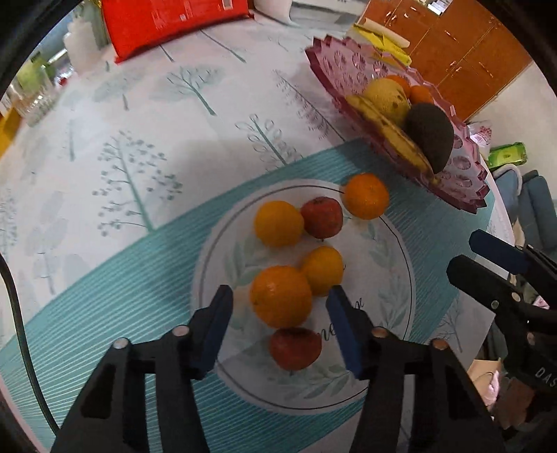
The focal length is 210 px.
the orange seen at (281, 291) width (real) - 0.038 m
range to the orange seen at (281, 291) - 0.121 m
